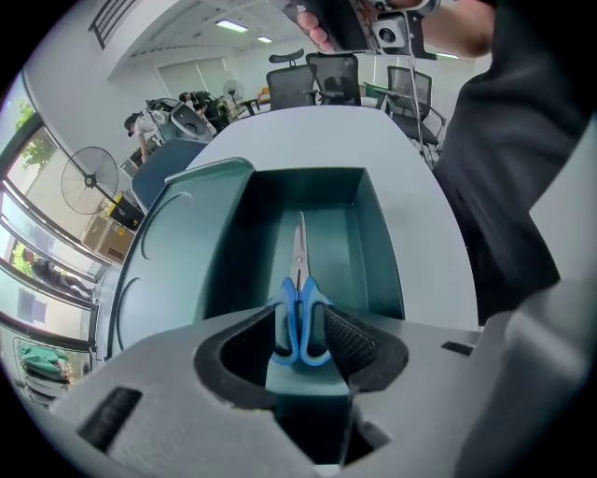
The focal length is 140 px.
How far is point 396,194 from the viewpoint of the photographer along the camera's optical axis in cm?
17.9

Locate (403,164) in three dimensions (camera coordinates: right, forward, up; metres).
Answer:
(0.195, 0.209, 0.136)

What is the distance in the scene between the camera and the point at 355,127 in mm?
296

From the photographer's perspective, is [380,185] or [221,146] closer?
[380,185]

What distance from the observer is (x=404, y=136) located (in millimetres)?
260

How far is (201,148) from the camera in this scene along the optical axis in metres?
0.491

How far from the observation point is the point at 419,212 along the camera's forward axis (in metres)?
0.160

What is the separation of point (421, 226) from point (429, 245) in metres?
0.027

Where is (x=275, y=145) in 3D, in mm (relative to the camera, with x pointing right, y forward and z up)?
(-54, 293, 217)

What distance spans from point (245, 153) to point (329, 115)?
0.979 ft

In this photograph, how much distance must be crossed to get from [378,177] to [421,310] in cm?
19.4

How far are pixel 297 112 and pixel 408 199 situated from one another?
19.07 inches

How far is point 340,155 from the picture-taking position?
0.239m

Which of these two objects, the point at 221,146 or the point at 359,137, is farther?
the point at 221,146

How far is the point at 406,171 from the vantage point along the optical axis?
0.656 feet

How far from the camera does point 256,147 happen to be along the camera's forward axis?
0.305 meters

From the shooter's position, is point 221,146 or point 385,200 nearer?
point 385,200
